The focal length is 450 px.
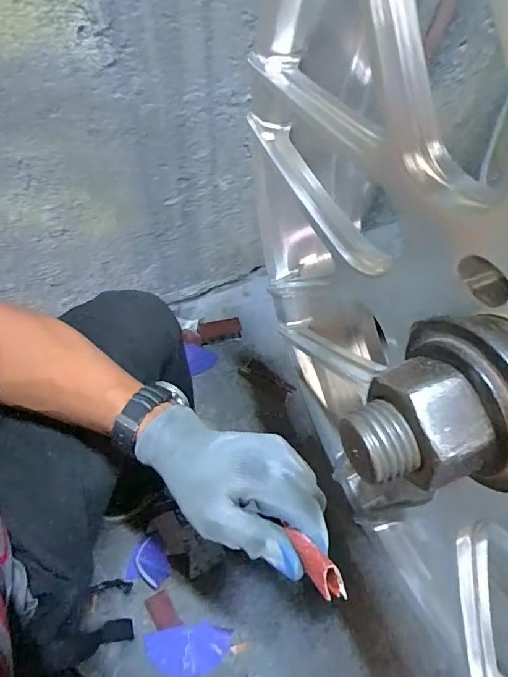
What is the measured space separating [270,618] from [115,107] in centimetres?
80.9

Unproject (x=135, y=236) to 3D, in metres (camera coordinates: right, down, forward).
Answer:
(-0.203, -0.173, 0.771)

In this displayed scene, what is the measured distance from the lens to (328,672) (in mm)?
726

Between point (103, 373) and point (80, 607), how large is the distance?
0.269m

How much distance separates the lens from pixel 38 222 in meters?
0.664

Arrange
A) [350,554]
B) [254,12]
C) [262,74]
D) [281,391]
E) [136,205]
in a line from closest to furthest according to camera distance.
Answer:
[262,74] < [254,12] < [136,205] < [350,554] < [281,391]

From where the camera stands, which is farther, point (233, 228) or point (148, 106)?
point (233, 228)

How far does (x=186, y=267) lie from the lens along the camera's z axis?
0.907m

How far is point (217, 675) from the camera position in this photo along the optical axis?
0.710 meters

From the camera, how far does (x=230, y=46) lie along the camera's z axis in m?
0.564

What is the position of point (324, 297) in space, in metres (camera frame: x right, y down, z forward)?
(0.070, -0.041, 0.448)

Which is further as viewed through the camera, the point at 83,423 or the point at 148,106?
the point at 148,106

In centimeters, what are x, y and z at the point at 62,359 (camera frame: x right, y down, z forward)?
(-16.9, 1.9, 39.9)

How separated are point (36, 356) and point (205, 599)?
1.855ft

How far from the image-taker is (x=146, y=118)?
1.968 ft

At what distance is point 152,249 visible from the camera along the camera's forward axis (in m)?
0.815

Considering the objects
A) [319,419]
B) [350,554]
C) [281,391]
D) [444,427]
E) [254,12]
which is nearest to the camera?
[444,427]

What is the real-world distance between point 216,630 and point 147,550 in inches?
6.73

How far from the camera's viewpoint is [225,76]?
0.594 m

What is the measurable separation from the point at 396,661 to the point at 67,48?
0.971 m

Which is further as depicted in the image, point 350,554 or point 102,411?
point 350,554

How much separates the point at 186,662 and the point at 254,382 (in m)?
0.485

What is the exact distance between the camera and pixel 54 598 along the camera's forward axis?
0.467 meters
